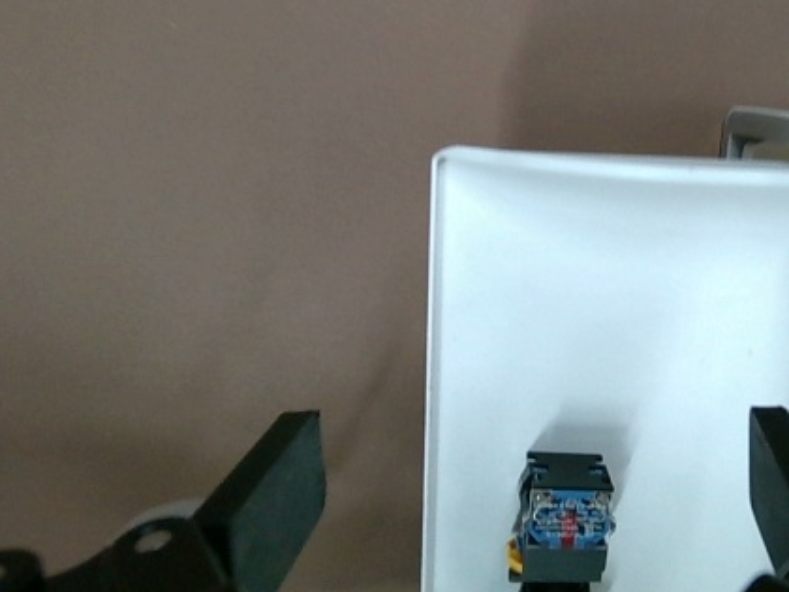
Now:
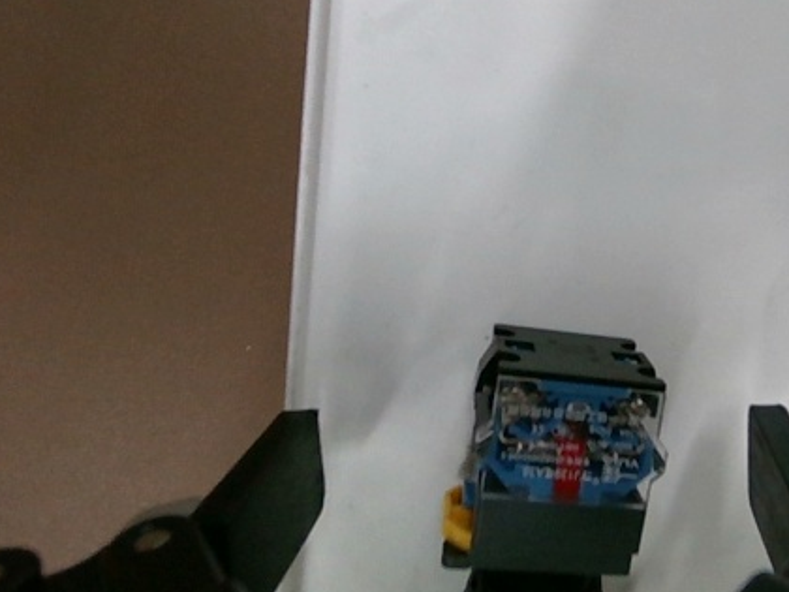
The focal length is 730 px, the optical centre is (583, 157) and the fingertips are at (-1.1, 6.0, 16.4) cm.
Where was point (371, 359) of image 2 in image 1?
[465, 476]
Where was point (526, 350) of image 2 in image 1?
[545, 470]
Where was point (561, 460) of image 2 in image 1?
[564, 527]
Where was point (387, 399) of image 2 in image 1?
[475, 497]
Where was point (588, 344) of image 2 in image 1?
[577, 462]
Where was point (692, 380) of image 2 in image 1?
[631, 481]
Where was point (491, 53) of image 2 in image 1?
[521, 317]
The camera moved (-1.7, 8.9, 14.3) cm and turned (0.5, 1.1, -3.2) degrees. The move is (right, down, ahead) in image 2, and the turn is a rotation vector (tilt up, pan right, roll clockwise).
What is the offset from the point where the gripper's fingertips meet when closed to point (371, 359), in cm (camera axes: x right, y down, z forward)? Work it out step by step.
Same point in image 1: (465, 476)
Lens distortion: small
Without the rotation = (465, 476) rotated by (-0.5, -1.1, 3.2) degrees = (432, 477)
Parallax in y = 477 - 359 = 118 px
Pixels from centre = 477 - 157 = 320 px
Depth = (focal length * move down - pixels from centre * move ahead) / parallax = (730 * 8.9 - 320 * 14.3) / 118 = (6497 - 4576) / 118 = 1921 / 118 = 16.3 cm
Right of the camera = (x - centre x) * depth / focal length = (371 - 583) * 16.3 / 730 = -4.7 cm
Down from the camera = (y - centre y) * depth / focal length = (359 - 157) * 16.3 / 730 = 4.5 cm
Offset = (right, down, depth) - fingertips = (-4.7, 4.5, 16.3) - (-1.1, 6.0, 16.4) = (-3.6, -1.5, -0.1) cm
Between the fingers? maybe
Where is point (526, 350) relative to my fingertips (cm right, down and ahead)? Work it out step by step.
Same point in image 1: (545, 470)
Lens distortion: small
Without the rotation = (545, 470) rotated by (-0.5, -1.1, 3.2) degrees = (513, 475)
Parallax in y = 475 - 350 = 125 px
Pixels from centre = 475 - 157 = 318 px
Depth = (focal length * move down - pixels from centre * move ahead) / parallax = (730 * 8.9 - 318 * 14.3) / 125 = (6497 - 4547.4) / 125 = 1949.6 / 125 = 15.6 cm
Right of the camera = (x - centre x) * depth / focal length = (526 - 583) * 15.6 / 730 = -1.2 cm
Down from the camera = (y - centre y) * depth / focal length = (350 - 157) * 15.6 / 730 = 4.1 cm
Offset = (right, down, depth) - fingertips = (-1.2, 4.1, 15.6) - (-1.1, 6.0, 16.4) = (-0.1, -1.9, -0.8) cm
Between the fingers? no
